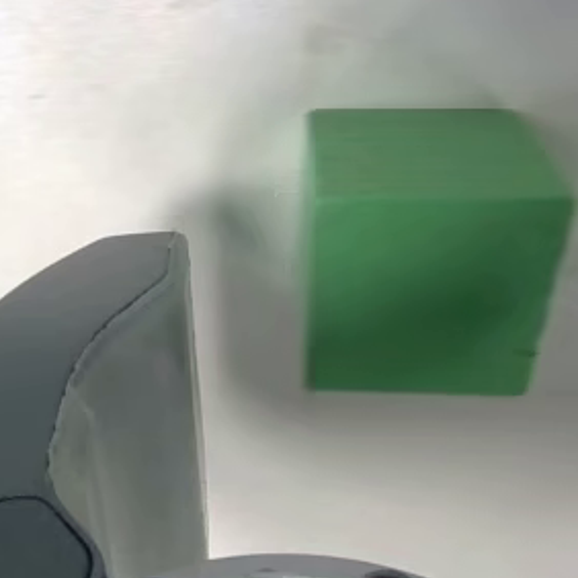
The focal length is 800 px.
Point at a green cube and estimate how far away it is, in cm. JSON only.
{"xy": [441, 210], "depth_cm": 12.3}
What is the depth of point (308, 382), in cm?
14.4
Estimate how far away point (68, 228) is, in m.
0.178
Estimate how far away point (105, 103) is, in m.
0.161
